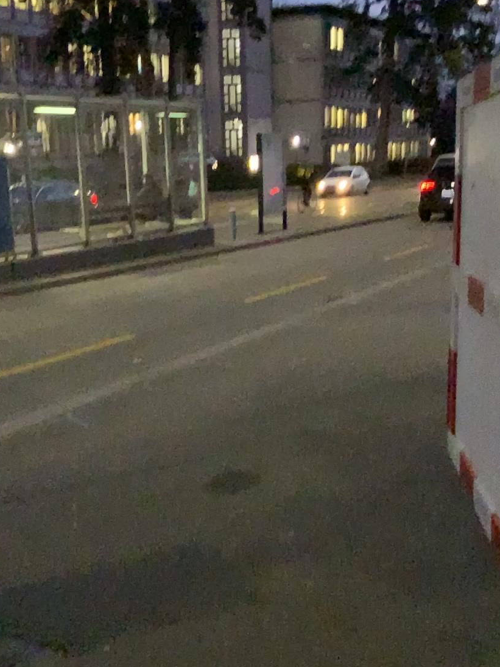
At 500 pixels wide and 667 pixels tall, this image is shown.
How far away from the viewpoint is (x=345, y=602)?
3.80 metres

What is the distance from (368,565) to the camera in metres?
4.15

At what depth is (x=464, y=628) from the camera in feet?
11.6

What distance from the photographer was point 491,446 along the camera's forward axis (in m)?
4.27

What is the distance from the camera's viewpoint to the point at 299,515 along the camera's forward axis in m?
4.77

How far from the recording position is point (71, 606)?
385 centimetres
